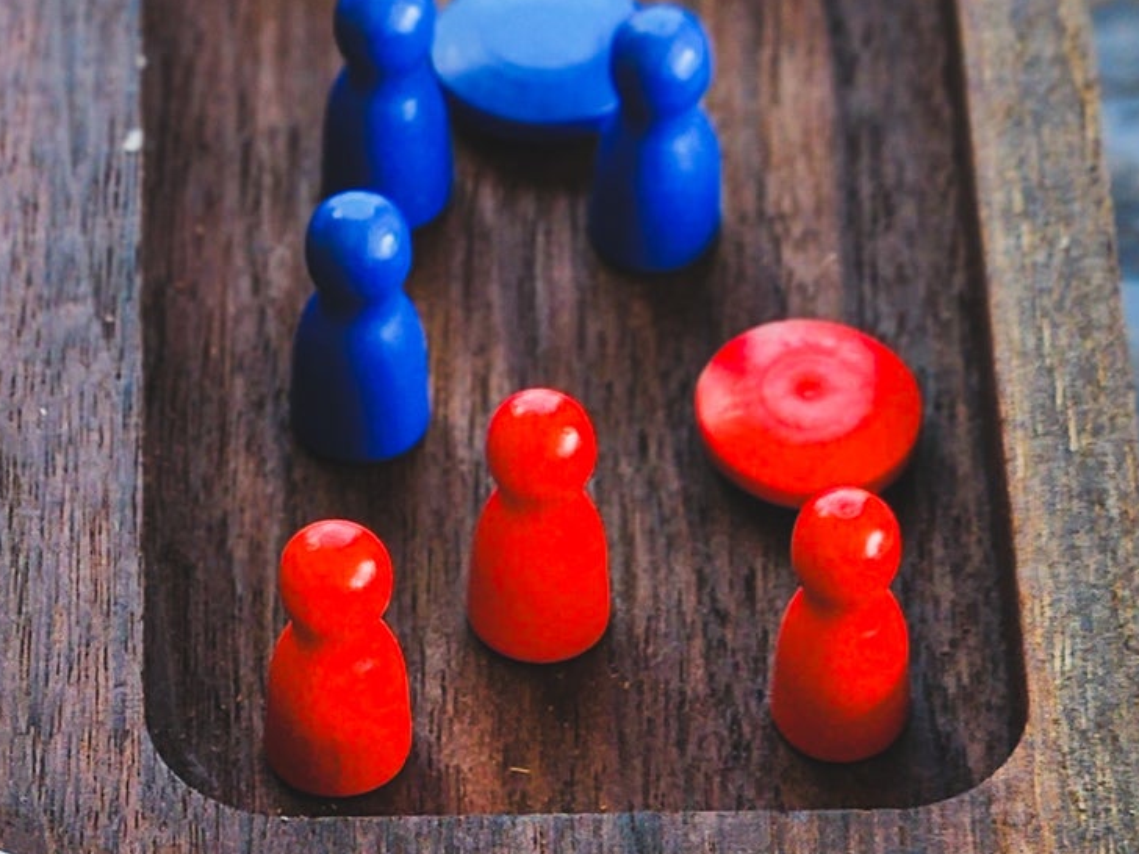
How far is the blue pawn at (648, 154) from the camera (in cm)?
68.1
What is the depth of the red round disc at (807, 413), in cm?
67.2
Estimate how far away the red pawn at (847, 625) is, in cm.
65.1
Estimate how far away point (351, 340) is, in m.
0.67
